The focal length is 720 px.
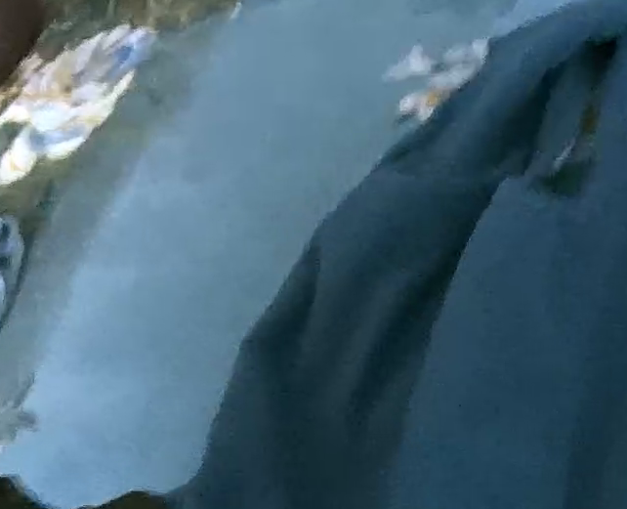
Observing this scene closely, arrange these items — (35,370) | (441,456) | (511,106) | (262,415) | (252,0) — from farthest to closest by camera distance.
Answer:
(252,0), (35,370), (511,106), (262,415), (441,456)

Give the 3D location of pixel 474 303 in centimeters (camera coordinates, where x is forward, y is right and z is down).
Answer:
(30.2, 6.7, 2.0)

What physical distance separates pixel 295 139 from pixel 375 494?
0.261 metres

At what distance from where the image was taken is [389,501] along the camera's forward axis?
0.278m

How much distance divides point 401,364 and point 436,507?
7.5 cm

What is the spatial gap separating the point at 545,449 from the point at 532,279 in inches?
2.95

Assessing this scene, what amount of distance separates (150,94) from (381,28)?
0.206 metres

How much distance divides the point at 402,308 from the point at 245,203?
0.161 metres

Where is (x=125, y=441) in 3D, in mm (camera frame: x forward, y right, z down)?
(387, -107, 98)

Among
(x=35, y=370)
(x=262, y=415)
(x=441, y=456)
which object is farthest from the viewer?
(x=35, y=370)

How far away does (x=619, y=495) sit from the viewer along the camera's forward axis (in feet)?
0.797

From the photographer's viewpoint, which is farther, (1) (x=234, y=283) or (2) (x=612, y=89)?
(1) (x=234, y=283)

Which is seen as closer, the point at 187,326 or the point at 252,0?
the point at 187,326

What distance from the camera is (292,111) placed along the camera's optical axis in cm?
49.8

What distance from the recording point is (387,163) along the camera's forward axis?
40.1cm

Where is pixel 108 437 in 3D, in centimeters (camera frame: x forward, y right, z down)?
(39.4, -11.9, 9.7)

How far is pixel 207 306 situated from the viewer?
420 millimetres

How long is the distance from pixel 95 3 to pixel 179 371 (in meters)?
0.571

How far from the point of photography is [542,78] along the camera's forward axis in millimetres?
377

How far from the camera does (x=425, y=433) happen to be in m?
0.283

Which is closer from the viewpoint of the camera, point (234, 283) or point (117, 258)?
point (234, 283)

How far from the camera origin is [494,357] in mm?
289

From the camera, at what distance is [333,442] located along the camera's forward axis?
0.308 metres
